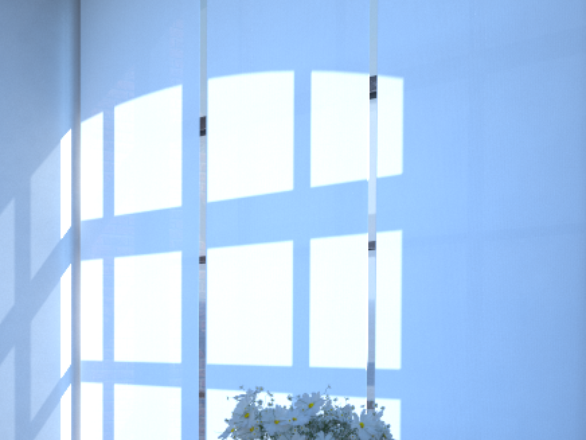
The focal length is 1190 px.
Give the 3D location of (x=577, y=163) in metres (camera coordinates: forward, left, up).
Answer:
(4.75, -1.09, 0.21)

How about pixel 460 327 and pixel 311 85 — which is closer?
pixel 460 327

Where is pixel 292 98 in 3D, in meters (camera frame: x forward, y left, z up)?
(6.02, 0.01, 0.59)

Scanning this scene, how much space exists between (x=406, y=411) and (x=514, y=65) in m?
1.54

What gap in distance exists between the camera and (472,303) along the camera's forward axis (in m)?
5.07

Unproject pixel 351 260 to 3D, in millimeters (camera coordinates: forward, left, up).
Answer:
(5623, -272, -191)

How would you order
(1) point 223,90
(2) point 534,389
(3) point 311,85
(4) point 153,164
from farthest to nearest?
(4) point 153,164, (1) point 223,90, (3) point 311,85, (2) point 534,389

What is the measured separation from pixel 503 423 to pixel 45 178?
3.63 m

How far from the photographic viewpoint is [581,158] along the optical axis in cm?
474

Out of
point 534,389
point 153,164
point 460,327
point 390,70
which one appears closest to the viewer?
point 534,389

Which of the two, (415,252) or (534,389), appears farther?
(415,252)

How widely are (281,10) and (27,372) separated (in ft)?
8.94

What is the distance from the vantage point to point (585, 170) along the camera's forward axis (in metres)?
4.72

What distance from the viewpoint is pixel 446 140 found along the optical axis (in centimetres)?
525

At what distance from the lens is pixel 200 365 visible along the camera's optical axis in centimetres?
733

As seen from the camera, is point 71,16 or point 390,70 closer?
point 390,70

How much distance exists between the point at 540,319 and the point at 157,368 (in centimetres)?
263

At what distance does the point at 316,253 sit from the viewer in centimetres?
581

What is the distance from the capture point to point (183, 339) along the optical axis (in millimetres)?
6556

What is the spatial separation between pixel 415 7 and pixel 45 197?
2939 mm

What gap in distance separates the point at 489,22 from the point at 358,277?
4.16 feet

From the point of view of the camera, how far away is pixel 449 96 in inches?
207

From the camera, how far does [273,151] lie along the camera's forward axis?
6.09 m
